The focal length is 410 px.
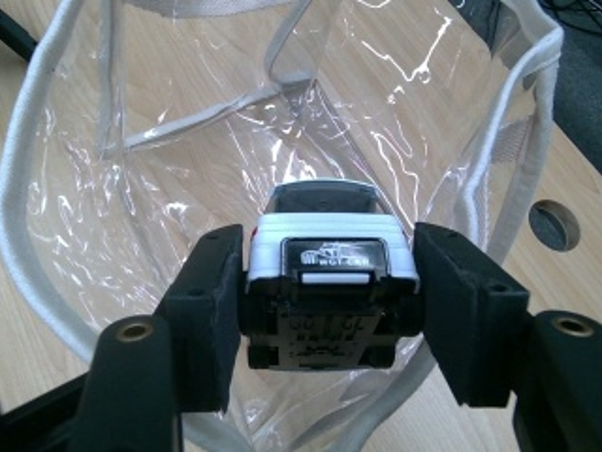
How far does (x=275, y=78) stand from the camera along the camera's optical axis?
13.63 inches

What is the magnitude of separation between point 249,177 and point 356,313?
9.77 inches

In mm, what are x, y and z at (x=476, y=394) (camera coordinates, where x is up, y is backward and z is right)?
(-31, -75, 32)

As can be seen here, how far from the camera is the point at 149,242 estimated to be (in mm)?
295

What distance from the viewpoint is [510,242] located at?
21.7 centimetres

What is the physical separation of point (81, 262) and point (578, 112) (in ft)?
4.750

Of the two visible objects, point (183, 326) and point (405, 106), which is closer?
point (183, 326)

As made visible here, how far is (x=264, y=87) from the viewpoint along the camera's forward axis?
0.358 meters

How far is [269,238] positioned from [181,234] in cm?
21.9

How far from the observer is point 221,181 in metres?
0.321

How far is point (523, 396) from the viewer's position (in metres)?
0.068

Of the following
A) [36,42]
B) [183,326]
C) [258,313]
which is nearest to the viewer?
[183,326]

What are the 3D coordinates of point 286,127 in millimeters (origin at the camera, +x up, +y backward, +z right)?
(84, -349, -12)

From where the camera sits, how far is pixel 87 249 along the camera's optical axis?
0.288m

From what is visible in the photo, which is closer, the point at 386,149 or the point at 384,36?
the point at 386,149

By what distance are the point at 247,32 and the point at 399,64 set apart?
0.492ft

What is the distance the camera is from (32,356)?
0.844 ft

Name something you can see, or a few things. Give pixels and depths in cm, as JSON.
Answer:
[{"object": "small white toy car", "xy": [330, 270], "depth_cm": 8.9}]
